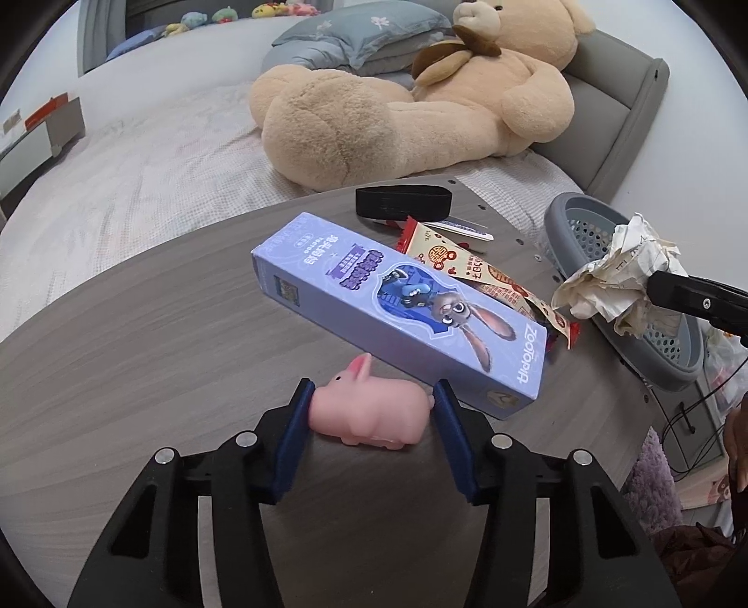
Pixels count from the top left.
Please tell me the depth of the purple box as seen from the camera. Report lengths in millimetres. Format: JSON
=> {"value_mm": 121}
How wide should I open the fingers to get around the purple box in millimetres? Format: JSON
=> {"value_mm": 50}
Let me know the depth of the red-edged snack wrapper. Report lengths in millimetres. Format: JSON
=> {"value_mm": 169}
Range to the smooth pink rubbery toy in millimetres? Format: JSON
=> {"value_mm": 99}
